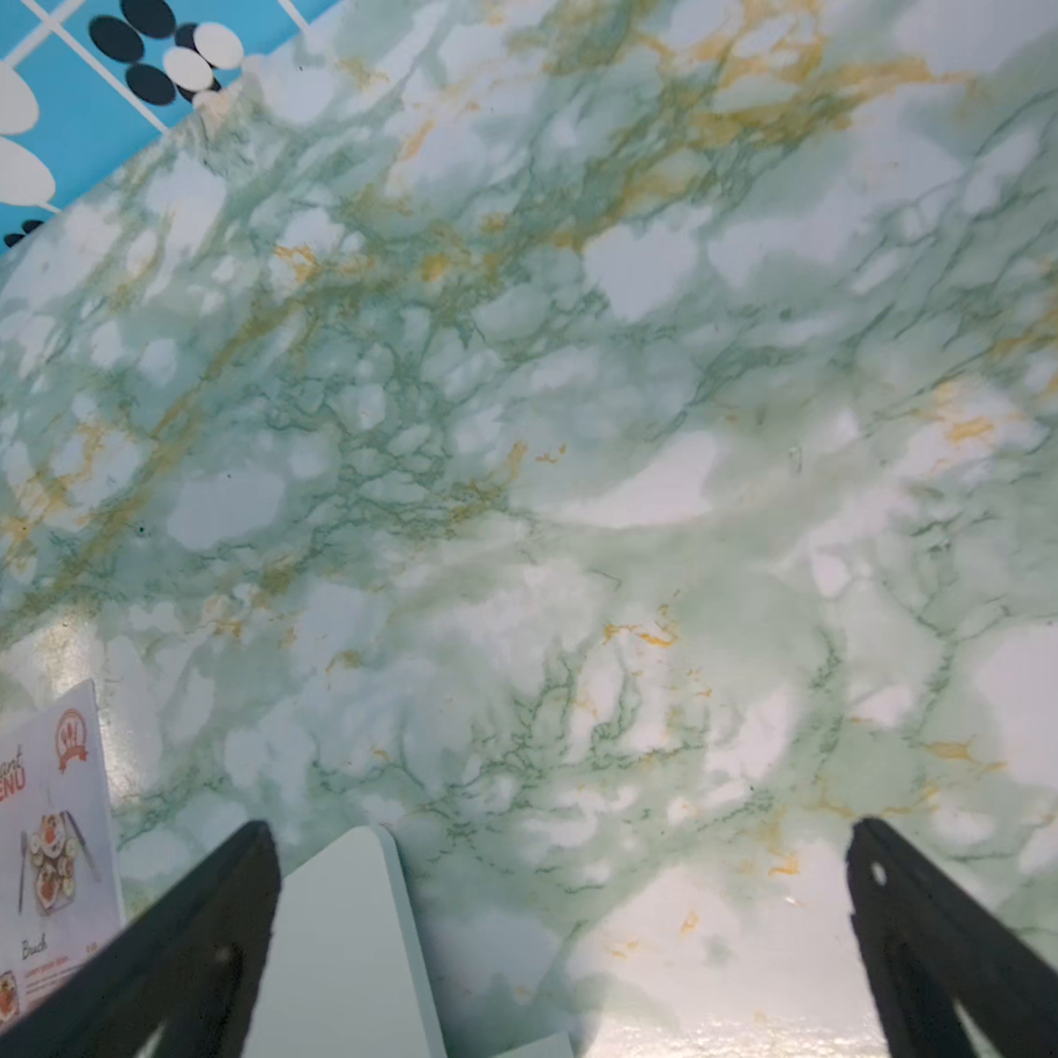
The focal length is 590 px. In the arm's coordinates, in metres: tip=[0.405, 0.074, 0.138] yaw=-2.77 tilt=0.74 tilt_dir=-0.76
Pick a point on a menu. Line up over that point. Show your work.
Menu: pixel (11, 883)
Where the gripper would land: (676, 739)
Offset right in the image ~ -0.372 m
Offset up in the image ~ -0.095 m
Image right, in the arm's axes = (cos(yaw), sin(yaw)) = (cos(-2.77), sin(-2.77)) = (-0.932, -0.363)
Image up, in the arm's axes = (-sin(yaw), cos(yaw)) = (0.363, -0.932)
Move = offset right * image right + offset up * image up = -0.372 * (-0.932, -0.363) + (-0.095) * (0.363, -0.932) = (0.312, 0.224) m
New position = tip + move = (0.405, 0.074) + (0.312, 0.224) = (0.717, 0.298) m
Distance to move = sqrt(0.312**2 + 0.224**2) = 0.384 m
Lined up already (within 0.02 m)? 0.384 >= 0.02, so no
